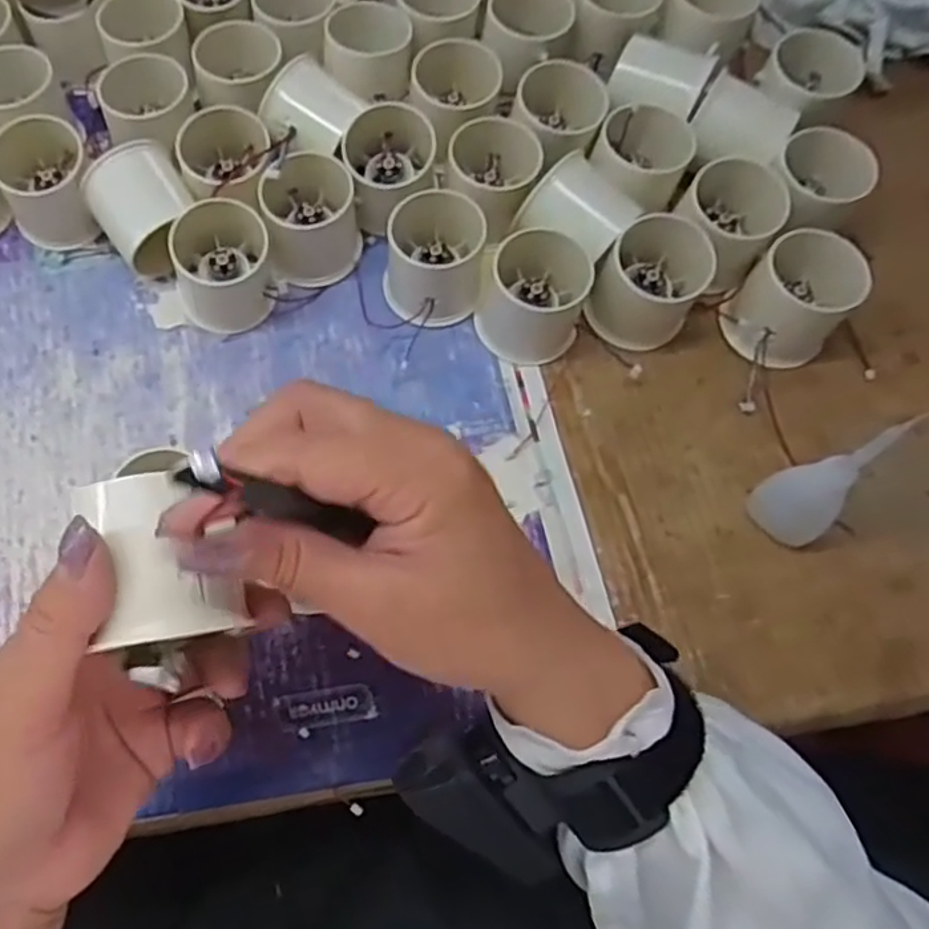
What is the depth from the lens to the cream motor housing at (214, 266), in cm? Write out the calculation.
Opposite edges: (222, 197), (223, 336)
Actual size across the line of sight ≈ 7.7 cm
Size in pixels = √((223 − 222)² + (336 − 197)²) = 139 px
Focal length ≈ 790 px
Distance from the camera = focal length × actual size ÷ size in pixels = 790 × 7.7 ÷ 139 = 43.8 cm
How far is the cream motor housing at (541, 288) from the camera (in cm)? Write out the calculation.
Opposite edges: (534, 228), (534, 366)
Actual size across the line of sight ≈ 7.4 cm
Size in pixels = 366 − 228 = 138 px
Distance from the camera = focal length × actual size ÷ size in pixels = 790 × 7.4 ÷ 138 = 42.4 cm
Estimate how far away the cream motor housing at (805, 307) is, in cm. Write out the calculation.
Opposite edges: (848, 239), (742, 358)
Actual size across the line of sight ≈ 8.4 cm
Size in pixels = √((848 − 742)² + (358 − 239)²) = 159 px
Distance from the camera = focal length × actual size ÷ size in pixels = 790 × 8.4 ÷ 159 = 41.7 cm
